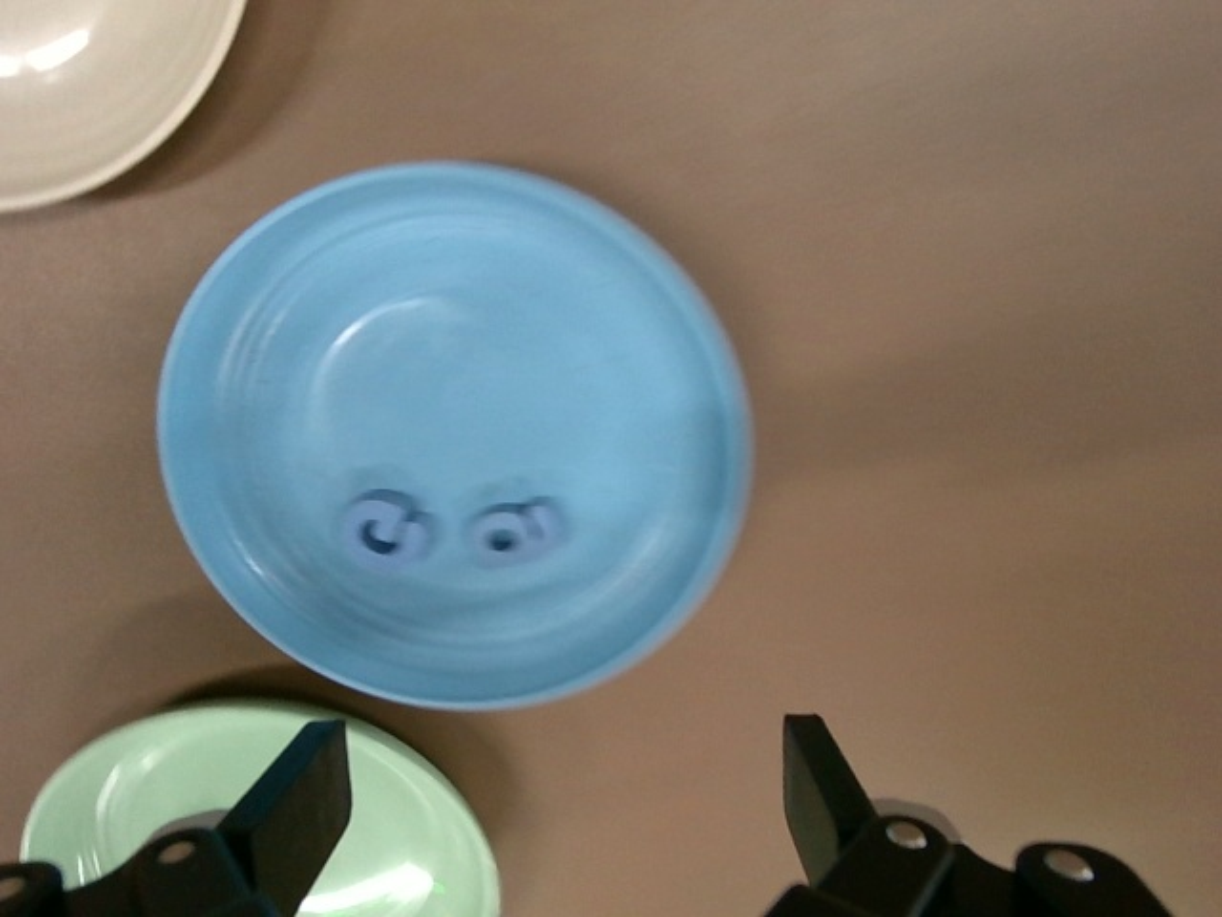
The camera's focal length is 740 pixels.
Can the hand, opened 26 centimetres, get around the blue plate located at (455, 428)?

yes

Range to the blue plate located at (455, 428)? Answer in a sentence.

It's roughly 27.0 centimetres from the lens.

